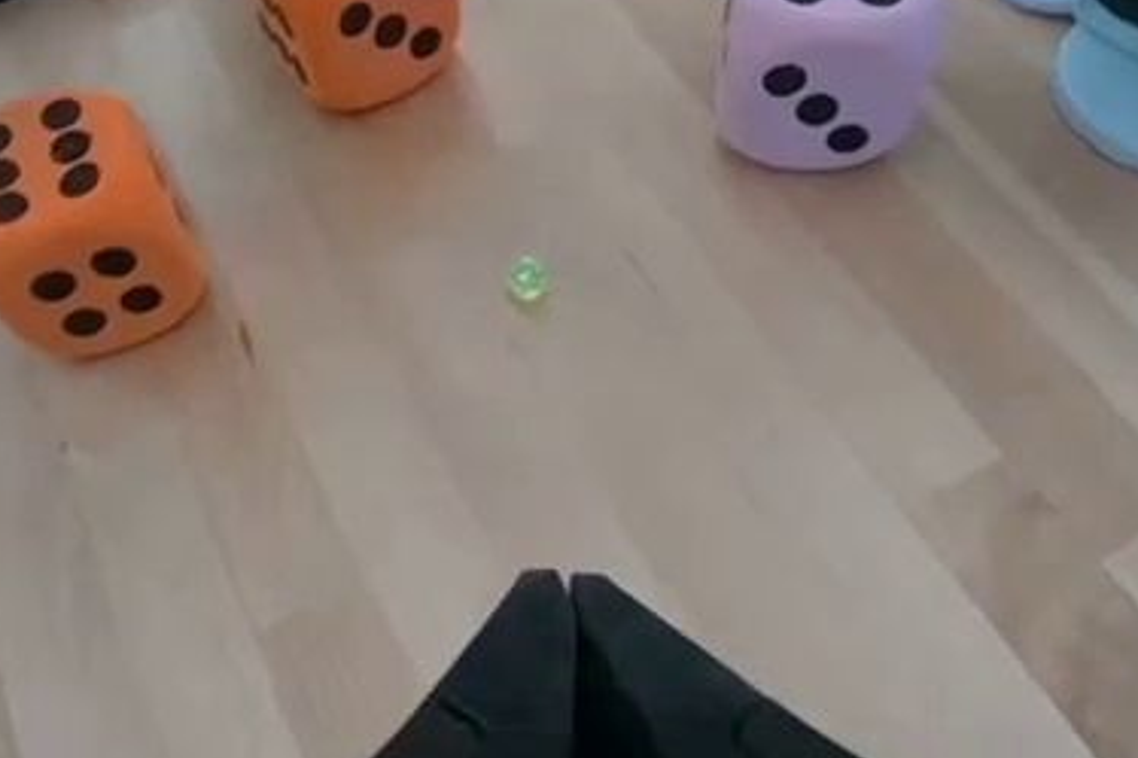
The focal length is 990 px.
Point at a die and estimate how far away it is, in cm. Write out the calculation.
Pixel: (71, 235)
Edge pixels: (12, 105), (123, 346)
Apparent span = sqrt((123 - 12)^2 + (346 - 105)^2) = 265 px
Real span: about 10.3 cm
Depth = focal length * real span / apparent span = 990 * 10.3 / 265 = 38.5 cm
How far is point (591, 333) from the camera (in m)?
0.414
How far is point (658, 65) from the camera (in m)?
0.479
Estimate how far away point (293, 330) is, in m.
0.430
